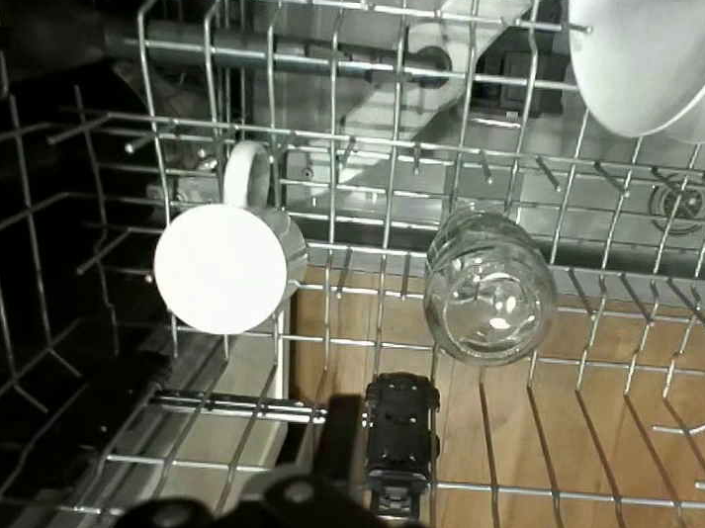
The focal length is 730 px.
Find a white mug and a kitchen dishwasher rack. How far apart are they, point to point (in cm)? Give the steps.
White mug: at (229, 257), depth ≈ 44.9 cm
Kitchen dishwasher rack: at (168, 160), depth ≈ 52.3 cm
Difference in the image plane ≈ 10.2 cm
Depth difference = 52.3 - 44.9 = 7.4 cm
Distance = sqrt(difference in the image plane^2 + depth difference^2) = sqrt(10.2^2 + 7.4^2) = 12.6 cm
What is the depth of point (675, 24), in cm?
38.2
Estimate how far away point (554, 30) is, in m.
0.488
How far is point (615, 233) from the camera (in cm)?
55.2
